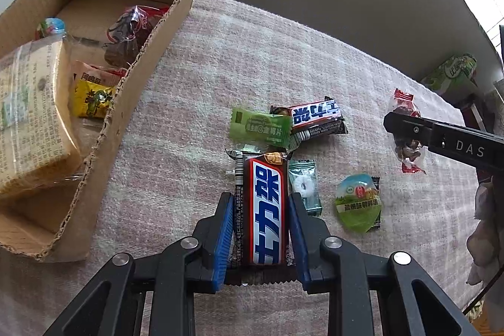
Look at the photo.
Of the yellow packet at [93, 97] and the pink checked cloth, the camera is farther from the pink checked cloth.
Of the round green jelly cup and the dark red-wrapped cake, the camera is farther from the round green jelly cup.
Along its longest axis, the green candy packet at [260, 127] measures 4.8 centimetres.
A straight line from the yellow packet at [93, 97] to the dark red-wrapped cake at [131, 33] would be 5.4 centimetres long.
